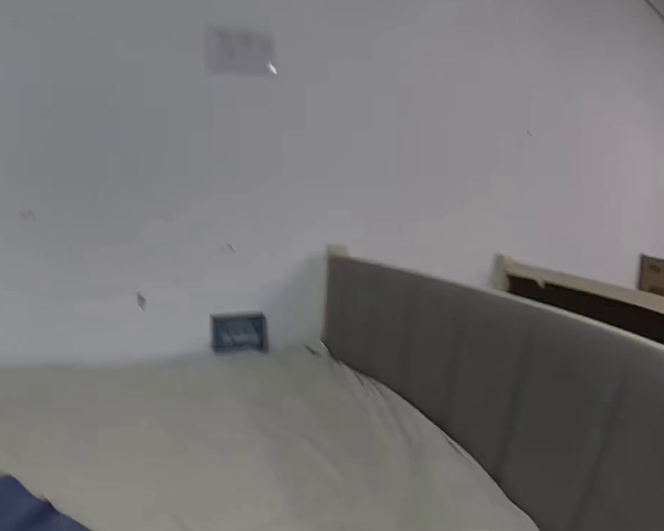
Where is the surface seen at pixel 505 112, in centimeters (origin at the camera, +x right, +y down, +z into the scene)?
(81.5, -70.4, 174.3)

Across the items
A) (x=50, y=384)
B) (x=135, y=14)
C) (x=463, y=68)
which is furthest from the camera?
(x=463, y=68)

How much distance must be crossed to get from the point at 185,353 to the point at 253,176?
0.610 meters

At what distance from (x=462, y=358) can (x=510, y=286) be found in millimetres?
1142

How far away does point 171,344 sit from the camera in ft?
3.945

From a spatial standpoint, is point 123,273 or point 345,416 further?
point 123,273

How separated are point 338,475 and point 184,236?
86.4cm

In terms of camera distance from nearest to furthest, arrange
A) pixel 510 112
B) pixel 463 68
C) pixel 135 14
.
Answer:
pixel 135 14
pixel 463 68
pixel 510 112

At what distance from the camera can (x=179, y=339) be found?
1211 millimetres

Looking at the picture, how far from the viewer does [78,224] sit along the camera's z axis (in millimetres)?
1053

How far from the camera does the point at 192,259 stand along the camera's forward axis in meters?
1.215

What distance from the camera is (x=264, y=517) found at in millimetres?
502

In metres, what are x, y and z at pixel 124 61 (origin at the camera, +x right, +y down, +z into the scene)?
(-0.586, -0.665, 1.072)

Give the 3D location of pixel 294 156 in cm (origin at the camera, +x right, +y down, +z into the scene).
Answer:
(-11.1, -36.0, 133.7)

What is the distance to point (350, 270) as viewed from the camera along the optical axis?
116.4 cm

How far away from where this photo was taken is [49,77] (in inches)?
38.17

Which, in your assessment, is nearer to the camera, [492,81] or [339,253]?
[339,253]

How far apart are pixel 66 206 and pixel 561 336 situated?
1.239m

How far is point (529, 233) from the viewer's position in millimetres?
1853

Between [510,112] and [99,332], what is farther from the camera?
[510,112]

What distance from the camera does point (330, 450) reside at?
70.0 centimetres

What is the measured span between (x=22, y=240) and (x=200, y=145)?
624mm

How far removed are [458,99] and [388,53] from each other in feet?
1.158
